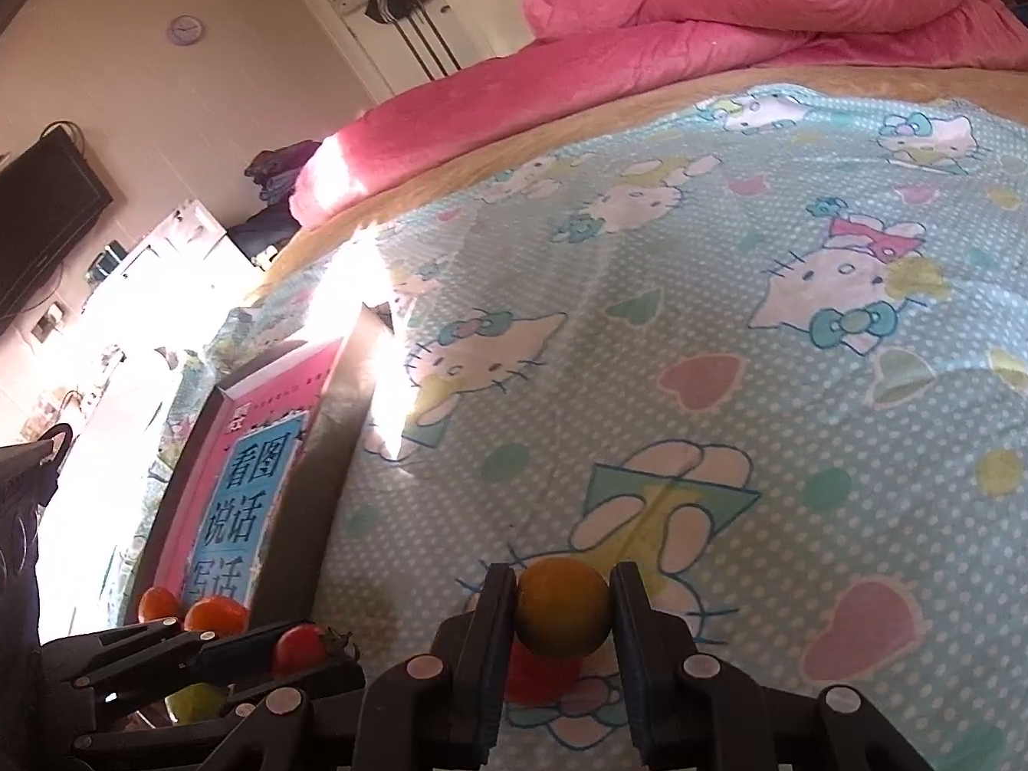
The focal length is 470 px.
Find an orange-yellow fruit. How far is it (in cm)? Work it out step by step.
Location: (563, 616)
Edges: (563, 556), (563, 657)
Apparent span = 657 - 556 = 101 px
Actual span: about 2.5 cm
Distance = focal length * actual span / apparent span = 470 * 2.5 / 101 = 11.6 cm
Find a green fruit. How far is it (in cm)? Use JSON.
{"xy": [197, 703], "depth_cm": 12.9}
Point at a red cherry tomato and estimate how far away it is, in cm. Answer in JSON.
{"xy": [300, 647], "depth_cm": 14.2}
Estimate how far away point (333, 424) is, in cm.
24.9
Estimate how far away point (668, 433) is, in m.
0.180
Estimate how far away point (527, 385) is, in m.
0.228
